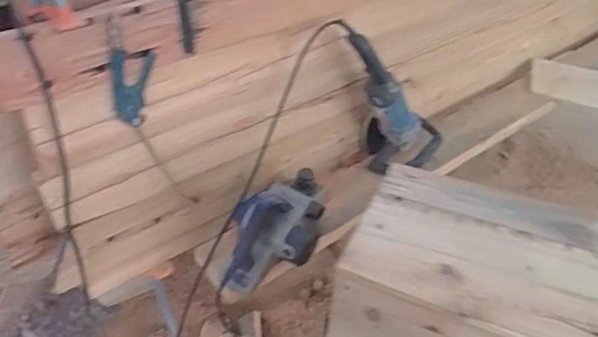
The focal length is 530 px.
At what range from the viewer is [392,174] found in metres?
0.85

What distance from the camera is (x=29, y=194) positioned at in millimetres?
1048

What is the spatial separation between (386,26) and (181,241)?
0.68 meters

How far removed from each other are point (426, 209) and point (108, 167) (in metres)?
0.57

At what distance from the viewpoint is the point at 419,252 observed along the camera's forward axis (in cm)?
74.6

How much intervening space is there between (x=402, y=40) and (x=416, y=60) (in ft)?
0.32

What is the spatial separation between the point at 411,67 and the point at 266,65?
479 mm

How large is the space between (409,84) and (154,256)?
0.77 meters

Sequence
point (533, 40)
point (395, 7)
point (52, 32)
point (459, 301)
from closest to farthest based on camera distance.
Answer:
point (459, 301)
point (52, 32)
point (395, 7)
point (533, 40)

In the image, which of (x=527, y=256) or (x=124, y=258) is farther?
(x=124, y=258)

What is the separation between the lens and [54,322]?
4.187 ft

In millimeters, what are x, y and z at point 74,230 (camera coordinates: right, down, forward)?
(-421, 116, 1003)

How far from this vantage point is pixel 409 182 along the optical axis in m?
0.84

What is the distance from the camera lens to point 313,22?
43.62 inches

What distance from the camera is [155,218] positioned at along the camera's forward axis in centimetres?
111.0

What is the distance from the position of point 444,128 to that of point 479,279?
805mm

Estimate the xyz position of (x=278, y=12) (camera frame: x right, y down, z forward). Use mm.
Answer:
(-41, -307, 1050)

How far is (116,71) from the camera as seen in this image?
90.1cm

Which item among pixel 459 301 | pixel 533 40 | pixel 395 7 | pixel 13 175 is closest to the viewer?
pixel 459 301

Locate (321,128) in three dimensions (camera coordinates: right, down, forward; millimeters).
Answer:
(54, -96, 1288)

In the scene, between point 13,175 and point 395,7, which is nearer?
point 13,175

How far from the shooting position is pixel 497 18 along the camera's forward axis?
1.57m
